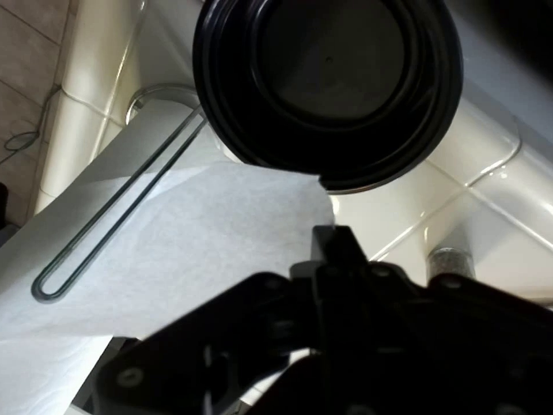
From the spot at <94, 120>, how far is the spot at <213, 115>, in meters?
0.169 metres
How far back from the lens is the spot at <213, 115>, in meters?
0.324 metres
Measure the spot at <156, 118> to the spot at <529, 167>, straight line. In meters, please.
0.314 metres
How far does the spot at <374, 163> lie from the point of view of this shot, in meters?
0.319 metres
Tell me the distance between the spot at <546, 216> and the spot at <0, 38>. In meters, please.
1.814 metres
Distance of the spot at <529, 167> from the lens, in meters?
0.346 metres
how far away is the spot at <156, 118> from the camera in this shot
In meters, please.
0.379 metres
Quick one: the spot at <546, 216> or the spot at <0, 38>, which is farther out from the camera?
the spot at <0, 38>
